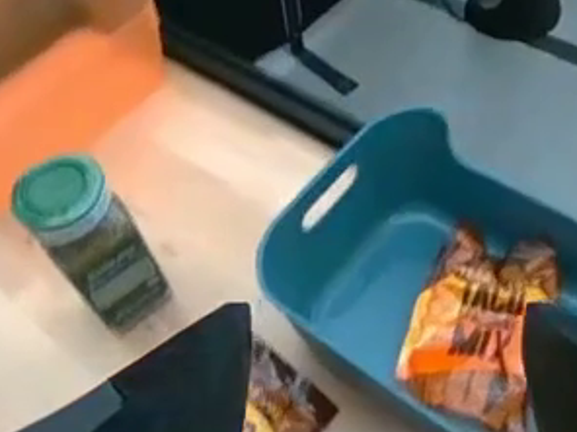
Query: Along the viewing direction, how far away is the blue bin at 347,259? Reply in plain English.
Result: 37.1 centimetres.
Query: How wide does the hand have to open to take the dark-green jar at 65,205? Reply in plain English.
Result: Close to 4.2 centimetres.
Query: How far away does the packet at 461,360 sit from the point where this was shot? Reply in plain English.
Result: Maybe 32.2 centimetres.
